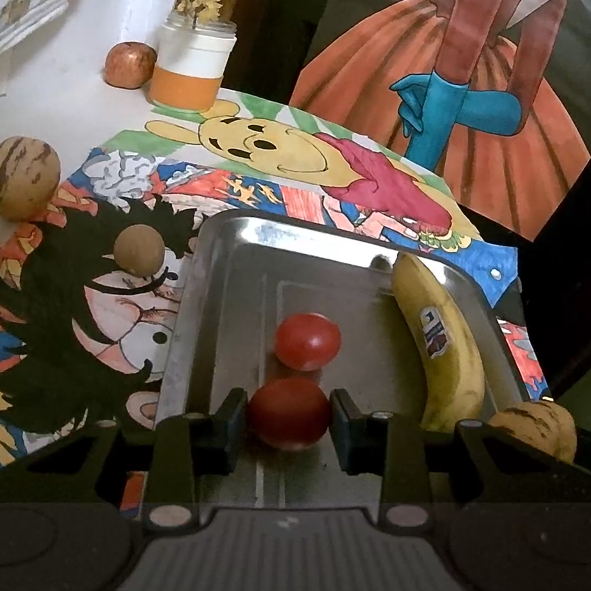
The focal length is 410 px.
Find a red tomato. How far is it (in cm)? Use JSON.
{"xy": [307, 341], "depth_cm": 18.5}
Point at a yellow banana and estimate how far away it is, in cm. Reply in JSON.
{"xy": [440, 343], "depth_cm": 20.7}
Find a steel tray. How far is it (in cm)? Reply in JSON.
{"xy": [225, 272], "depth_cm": 23.0}
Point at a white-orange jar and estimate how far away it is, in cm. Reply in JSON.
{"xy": [193, 68], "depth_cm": 36.4}
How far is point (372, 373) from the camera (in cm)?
21.3
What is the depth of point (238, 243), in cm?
25.3
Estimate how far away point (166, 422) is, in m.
0.10
